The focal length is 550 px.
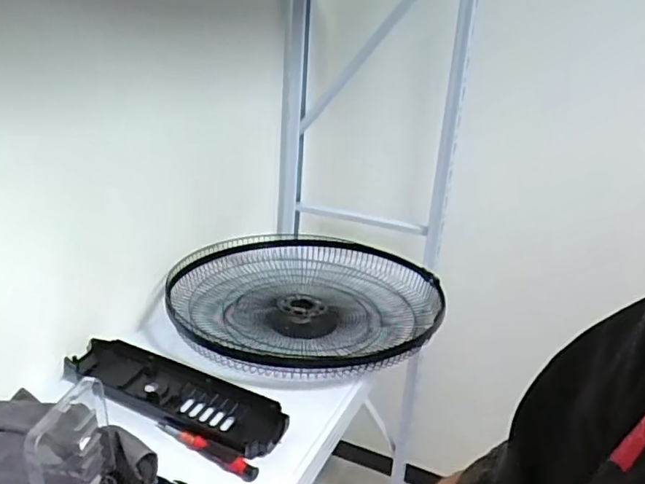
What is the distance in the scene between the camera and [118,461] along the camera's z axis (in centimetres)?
61.2

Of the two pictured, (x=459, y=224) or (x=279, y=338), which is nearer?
(x=279, y=338)

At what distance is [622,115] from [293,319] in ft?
3.261

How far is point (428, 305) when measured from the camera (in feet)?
3.497

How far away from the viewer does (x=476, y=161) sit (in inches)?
50.62

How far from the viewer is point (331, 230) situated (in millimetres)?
1394

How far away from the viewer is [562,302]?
1456mm

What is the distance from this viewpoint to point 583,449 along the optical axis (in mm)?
275

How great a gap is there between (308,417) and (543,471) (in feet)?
1.904

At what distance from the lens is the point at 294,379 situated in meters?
0.812

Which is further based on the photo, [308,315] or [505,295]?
[505,295]

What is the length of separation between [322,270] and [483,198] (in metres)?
0.426

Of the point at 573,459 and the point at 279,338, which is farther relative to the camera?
the point at 279,338

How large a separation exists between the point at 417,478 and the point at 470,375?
57.7 centimetres

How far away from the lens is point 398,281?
3.691ft

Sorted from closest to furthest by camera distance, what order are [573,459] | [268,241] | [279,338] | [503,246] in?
[573,459] < [279,338] < [268,241] < [503,246]

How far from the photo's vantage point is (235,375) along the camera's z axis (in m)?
0.826

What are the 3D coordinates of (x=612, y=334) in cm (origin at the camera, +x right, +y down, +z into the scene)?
(15.3, 4.9, 30.3)

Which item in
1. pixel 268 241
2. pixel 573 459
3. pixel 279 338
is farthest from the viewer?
pixel 268 241

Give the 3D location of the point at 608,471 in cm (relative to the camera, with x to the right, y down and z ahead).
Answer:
(12.5, 10.0, 25.0)

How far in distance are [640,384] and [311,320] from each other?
0.739 meters

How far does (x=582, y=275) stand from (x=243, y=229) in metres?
0.945

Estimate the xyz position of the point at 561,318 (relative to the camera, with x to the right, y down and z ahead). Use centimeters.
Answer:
(61.3, 19.7, 146.4)
